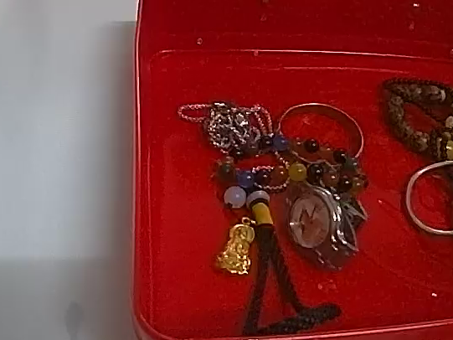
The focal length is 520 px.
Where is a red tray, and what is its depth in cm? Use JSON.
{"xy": [266, 33], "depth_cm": 30.1}
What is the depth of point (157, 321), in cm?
20.8
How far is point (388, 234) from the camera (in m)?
0.232
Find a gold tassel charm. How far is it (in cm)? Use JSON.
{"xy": [234, 256], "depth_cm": 22.2}
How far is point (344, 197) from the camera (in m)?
0.226
